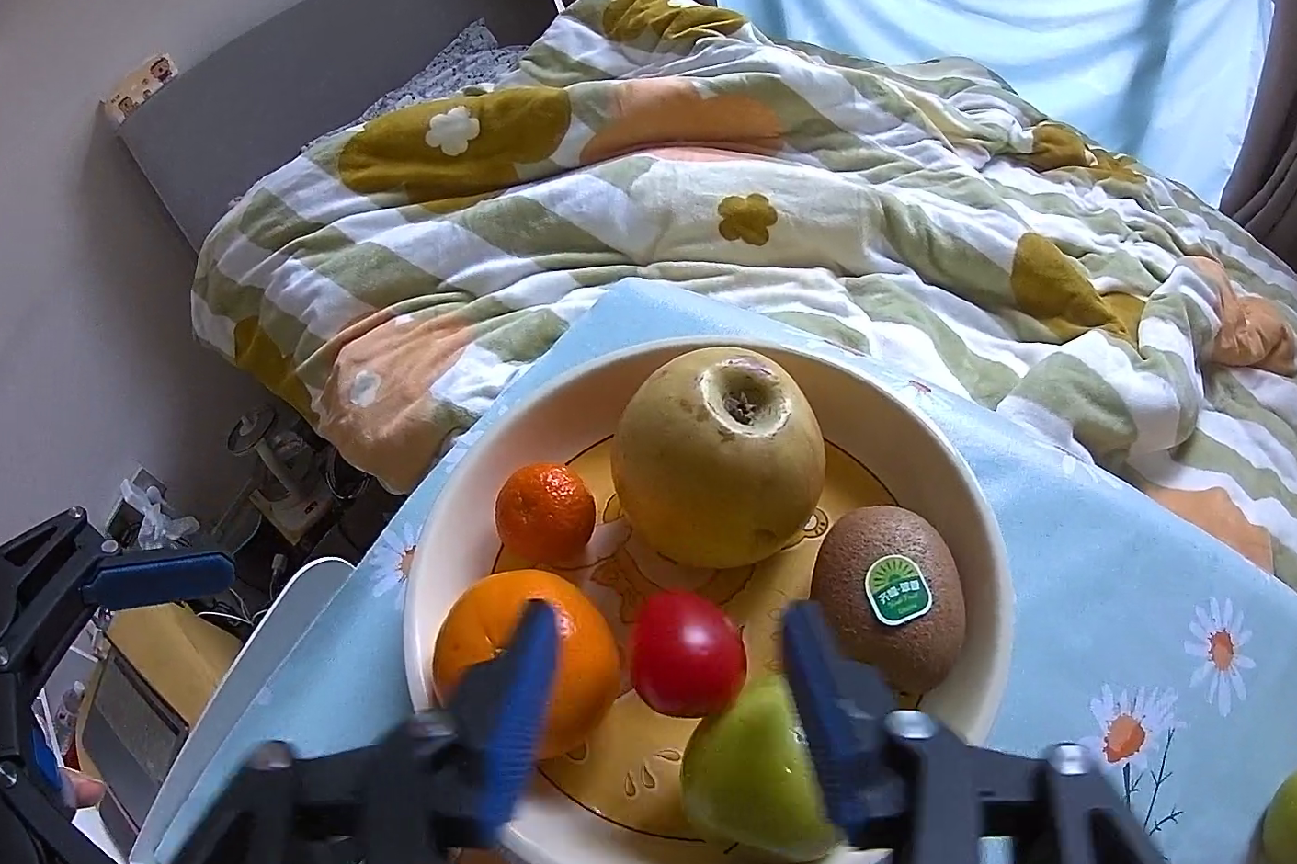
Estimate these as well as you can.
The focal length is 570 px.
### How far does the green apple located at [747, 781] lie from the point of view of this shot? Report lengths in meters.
The depth at the green apple located at [747, 781] is 0.116 m.

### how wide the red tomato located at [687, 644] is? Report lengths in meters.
The breadth of the red tomato located at [687, 644] is about 0.025 m.

